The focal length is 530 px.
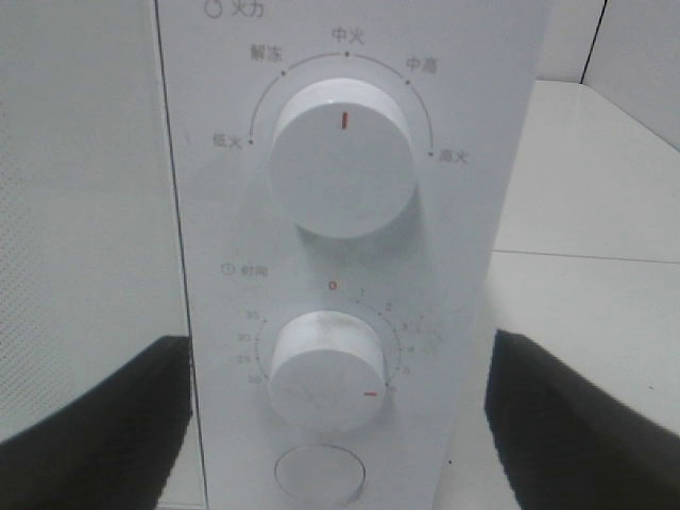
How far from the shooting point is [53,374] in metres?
0.196

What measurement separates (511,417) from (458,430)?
8.18 inches

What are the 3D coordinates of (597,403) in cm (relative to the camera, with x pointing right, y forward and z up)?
(4.2, 8.7, -2.7)

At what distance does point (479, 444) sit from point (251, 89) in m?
0.237

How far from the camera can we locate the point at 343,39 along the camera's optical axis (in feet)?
0.439

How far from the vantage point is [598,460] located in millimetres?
76

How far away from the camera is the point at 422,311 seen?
0.175 meters

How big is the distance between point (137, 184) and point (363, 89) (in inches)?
2.85

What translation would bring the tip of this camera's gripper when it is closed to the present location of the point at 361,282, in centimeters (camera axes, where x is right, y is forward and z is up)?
(0.7, 4.9, 1.6)

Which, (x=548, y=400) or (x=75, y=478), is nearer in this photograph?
(x=75, y=478)

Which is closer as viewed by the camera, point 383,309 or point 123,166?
point 123,166

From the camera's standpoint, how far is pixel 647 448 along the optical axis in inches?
2.88

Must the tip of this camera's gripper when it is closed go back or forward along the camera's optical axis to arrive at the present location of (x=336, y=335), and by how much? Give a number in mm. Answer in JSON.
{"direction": "forward", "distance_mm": 48}

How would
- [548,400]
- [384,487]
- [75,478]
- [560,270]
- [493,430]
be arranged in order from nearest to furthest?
1. [75,478]
2. [548,400]
3. [493,430]
4. [384,487]
5. [560,270]

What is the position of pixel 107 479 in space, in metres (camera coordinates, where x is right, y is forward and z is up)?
(-0.034, 0.079, -0.036)

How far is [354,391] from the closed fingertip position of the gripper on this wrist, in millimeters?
54

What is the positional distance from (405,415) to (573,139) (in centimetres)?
64.8

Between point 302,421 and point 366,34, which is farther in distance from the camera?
point 302,421

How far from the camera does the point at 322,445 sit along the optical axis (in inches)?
8.21

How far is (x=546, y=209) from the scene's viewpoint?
546 mm

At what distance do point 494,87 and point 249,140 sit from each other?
0.067 metres

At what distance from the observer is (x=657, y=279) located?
0.450 meters

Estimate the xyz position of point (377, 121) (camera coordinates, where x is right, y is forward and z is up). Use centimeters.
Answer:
(0.9, 12.8, 2.7)

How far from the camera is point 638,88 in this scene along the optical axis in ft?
2.687

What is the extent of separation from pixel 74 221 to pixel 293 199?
7.4cm

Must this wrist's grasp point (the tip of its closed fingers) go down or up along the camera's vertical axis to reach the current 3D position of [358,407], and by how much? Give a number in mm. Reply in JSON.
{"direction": "down", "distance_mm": 26}

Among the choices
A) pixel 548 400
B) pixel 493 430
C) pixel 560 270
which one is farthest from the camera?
pixel 560 270
